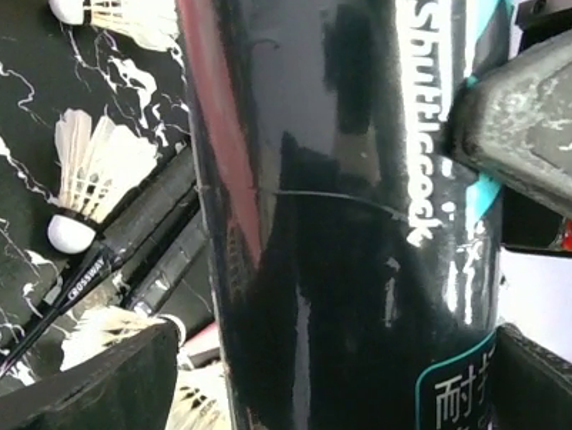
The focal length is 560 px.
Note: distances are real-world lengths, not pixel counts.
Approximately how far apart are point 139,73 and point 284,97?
0.391 metres

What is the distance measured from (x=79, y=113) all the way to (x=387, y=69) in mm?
303

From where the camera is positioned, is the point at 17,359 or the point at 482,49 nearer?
the point at 482,49

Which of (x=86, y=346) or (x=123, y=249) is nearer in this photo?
(x=86, y=346)

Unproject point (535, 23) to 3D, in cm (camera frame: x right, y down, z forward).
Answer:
(9.1, -7.0, 20.1)

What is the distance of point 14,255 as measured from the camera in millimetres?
353

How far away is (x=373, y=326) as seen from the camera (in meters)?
0.102

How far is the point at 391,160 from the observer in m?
0.096

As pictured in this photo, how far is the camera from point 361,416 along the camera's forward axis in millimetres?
106

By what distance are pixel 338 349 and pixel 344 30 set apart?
0.185 ft

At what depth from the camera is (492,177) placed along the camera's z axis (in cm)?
10.4

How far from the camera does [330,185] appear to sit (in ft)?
0.322

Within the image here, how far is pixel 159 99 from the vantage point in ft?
1.525

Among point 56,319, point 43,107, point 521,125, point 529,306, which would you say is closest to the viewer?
point 521,125

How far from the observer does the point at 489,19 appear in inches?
3.90

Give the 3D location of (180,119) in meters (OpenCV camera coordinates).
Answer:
(-0.085, -0.077, 0.473)

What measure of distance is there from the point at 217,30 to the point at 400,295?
0.057 metres

